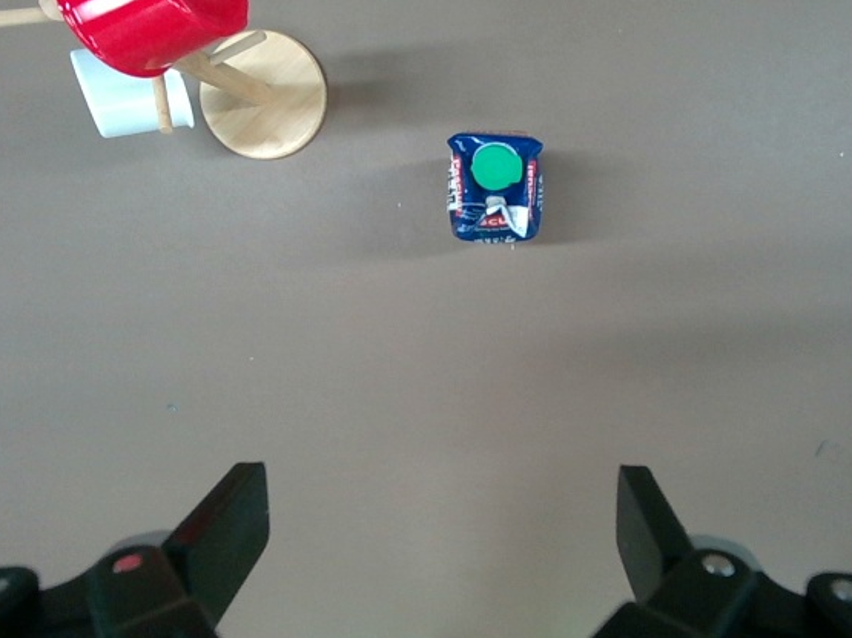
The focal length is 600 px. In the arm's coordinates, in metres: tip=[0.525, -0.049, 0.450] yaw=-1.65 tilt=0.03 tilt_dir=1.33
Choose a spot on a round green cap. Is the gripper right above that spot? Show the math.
Round green cap: pixel (496, 163)
Spot straight below the gripper: (481, 299)
Offset right in the picture ~ 0.019 m
Offset up in the picture ~ 0.119 m
Picture right, in the arm's axes = (cos(yaw), sin(yaw)) = (cos(-1.65), sin(-1.65)) = (-0.079, -0.997)
Picture up, in the arm's axes = (-sin(yaw), cos(yaw)) = (0.997, -0.079)
Move = offset right * picture right + offset up * picture up = 0.019 * (-0.079, -0.997) + 0.119 * (0.997, -0.079) = (0.117, -0.028) m
Goal = tip + move = (0.525, -0.049) + (0.117, -0.028) = (0.642, -0.077) m
Length of the move = sqrt(0.117**2 + (-0.028)**2) = 0.120 m
Lined up (within 0.02 m)? 0.120 >= 0.02, so no
